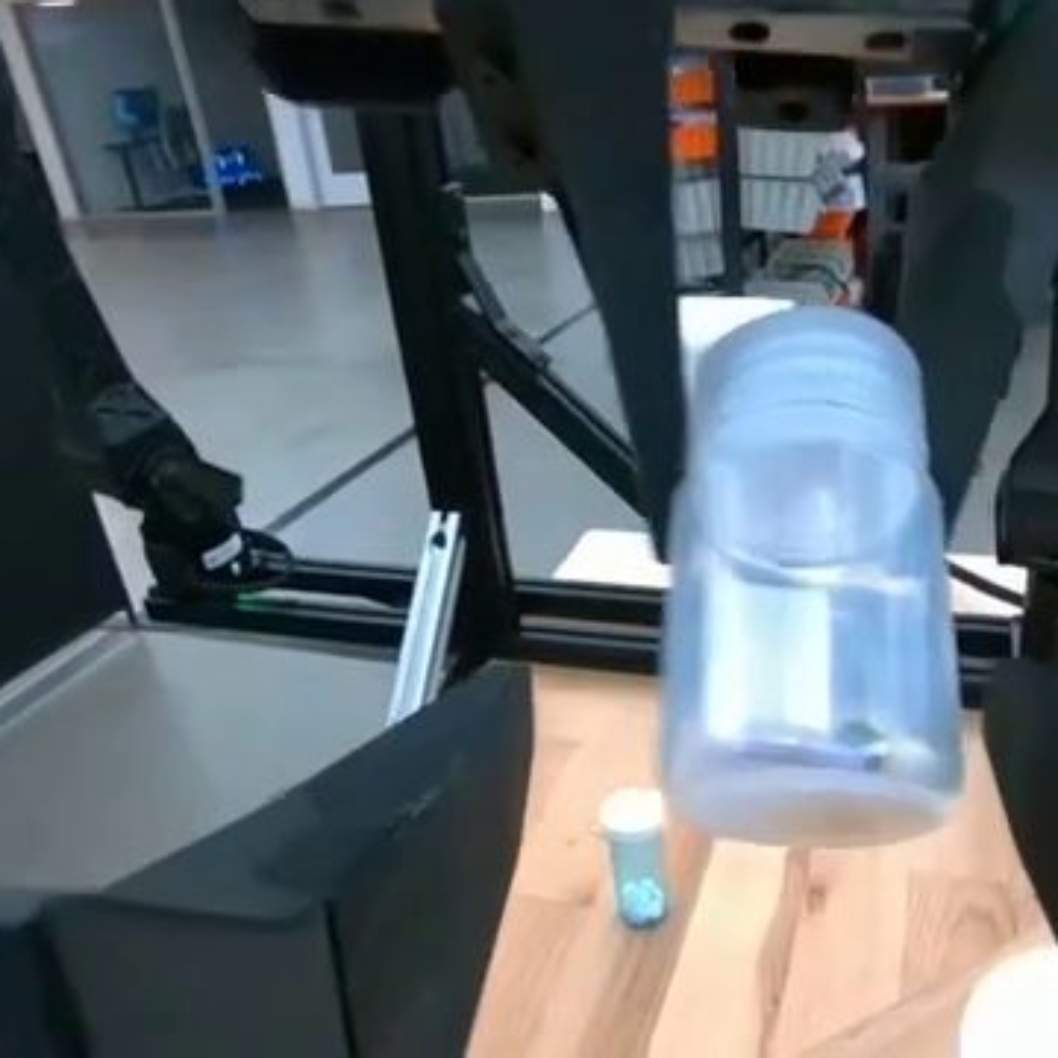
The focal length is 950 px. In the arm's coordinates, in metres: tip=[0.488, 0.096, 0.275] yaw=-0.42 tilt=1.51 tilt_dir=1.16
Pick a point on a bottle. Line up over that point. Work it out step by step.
Bottle: at (809, 630)
Where the gripper would land: (755, 694)
Gap right in the image ≈ 0.006 m
Gap up in the image ≈ -0.004 m
Image right, in the arm's axes = (cos(yaw), sin(yaw)) = (cos(-0.42), sin(-0.42)) = (0.913, -0.408)
Image up, in the arm's axes = (-sin(yaw), cos(yaw)) = (0.408, 0.913)
Move = gap right × image right + gap up × image up = 0.006 × (0.913, -0.408) + (-0.004) × (0.408, 0.913) = (0.004, -0.006) m
Goal = tip + move = (0.488, 0.096) + (0.004, -0.006) = (0.492, 0.090) m
Distance to move = √(0.004² + (-0.006)²) = 0.007 m
Already lined up (within 0.02 m)? 0.007 < 0.02, so yes
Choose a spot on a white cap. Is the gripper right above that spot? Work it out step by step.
White cap: at (633, 818)
Where the gripper would land: (755, 694)
Gap right in the image ≈ -0.042 m
Gap up in the image ≈ 0.222 m, ignoring height (the point only appears below the landing spot because of the viewpoint)
Image right, in the arm's axes = (cos(yaw), sin(yaw)) = (cos(-0.42), sin(-0.42)) = (0.913, -0.408)
Image up, in the arm's axes = (-sin(yaw), cos(yaw)) = (0.408, 0.913)
Move = gap right × image right + gap up × image up = -0.042 × (0.913, -0.408) + 0.222 × (0.408, 0.913) = (0.052, 0.220) m
Goal = tip + move = (0.488, 0.096) + (0.052, 0.220) = (0.540, 0.316) m
Distance to move = √(0.052² + 0.220²) = 0.226 m
Lined up (within 0.02 m)? 0.226 ≥ 0.02, so no
